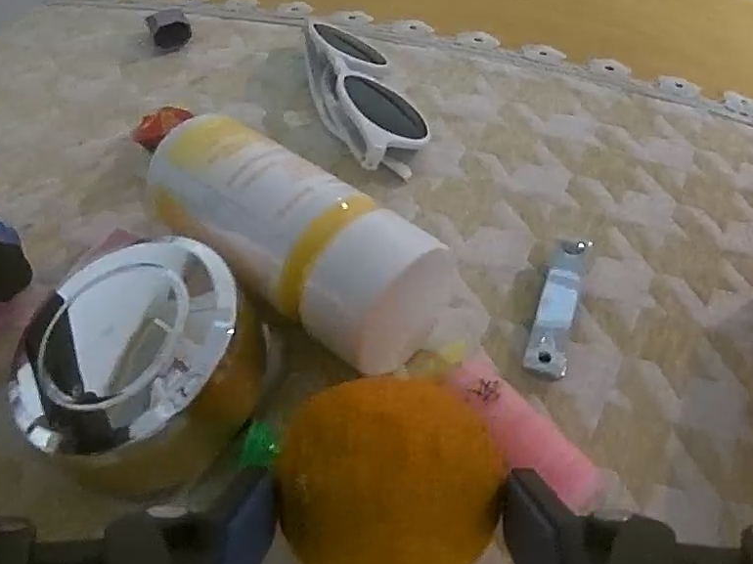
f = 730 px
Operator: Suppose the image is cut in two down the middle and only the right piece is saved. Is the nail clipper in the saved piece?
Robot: yes
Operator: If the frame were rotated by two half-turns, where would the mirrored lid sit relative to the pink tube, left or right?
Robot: left
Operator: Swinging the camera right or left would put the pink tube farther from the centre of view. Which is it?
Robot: left
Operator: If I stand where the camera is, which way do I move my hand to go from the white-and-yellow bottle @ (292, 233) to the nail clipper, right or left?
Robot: right
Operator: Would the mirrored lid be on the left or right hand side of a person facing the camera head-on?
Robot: right
